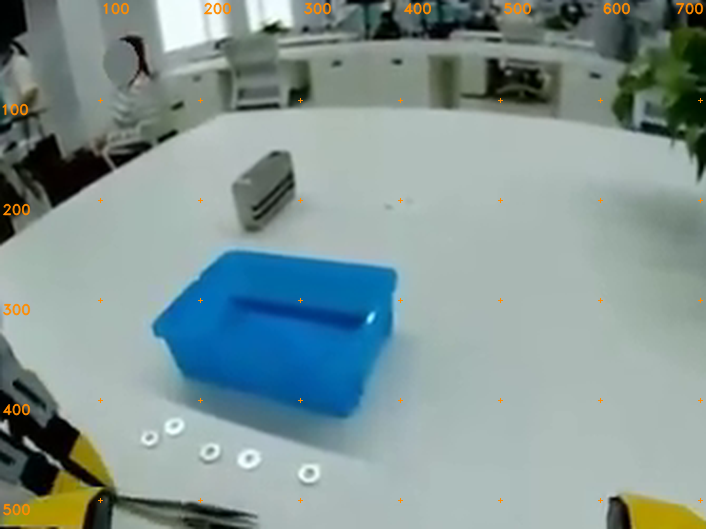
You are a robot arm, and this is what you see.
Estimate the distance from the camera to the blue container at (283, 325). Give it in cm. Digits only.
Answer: 38.8
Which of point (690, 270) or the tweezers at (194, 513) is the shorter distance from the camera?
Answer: tweezers at (194, 513)
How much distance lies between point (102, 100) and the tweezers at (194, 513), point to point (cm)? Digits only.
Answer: 437.7
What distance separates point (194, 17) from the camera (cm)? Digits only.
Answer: 502.5
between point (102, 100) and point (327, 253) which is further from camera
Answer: point (102, 100)
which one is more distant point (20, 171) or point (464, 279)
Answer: point (20, 171)
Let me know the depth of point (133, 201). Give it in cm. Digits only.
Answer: 71.0
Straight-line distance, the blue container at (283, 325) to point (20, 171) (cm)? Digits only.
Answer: 226.4
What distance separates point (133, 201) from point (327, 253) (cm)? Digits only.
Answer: 42.9
